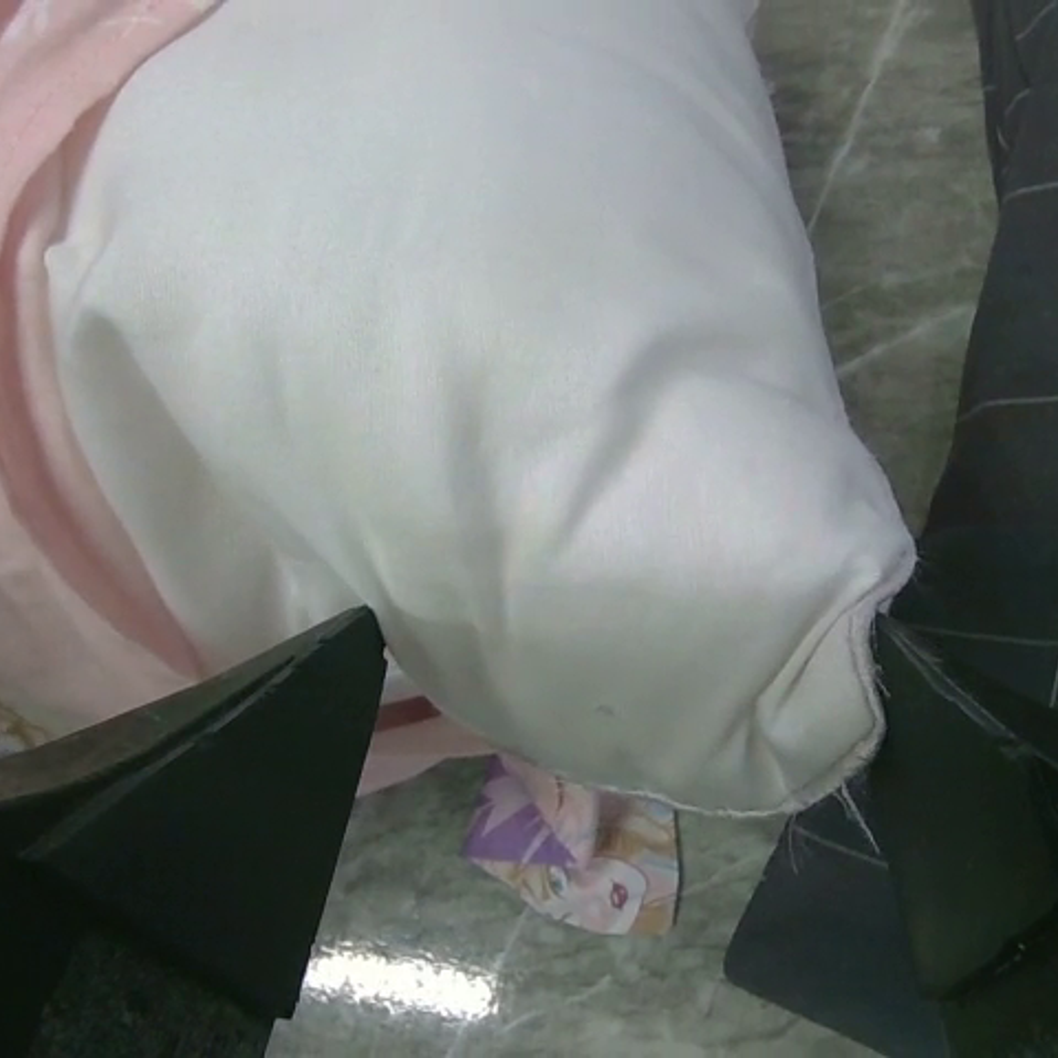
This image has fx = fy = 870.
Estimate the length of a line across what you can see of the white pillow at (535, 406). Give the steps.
True size: about 13.8 cm
Endpoints: (71, 406), (840, 406)
Size in pixels = 840 - 71 = 769 px
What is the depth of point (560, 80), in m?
0.157
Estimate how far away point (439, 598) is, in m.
0.143
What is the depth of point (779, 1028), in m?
0.312
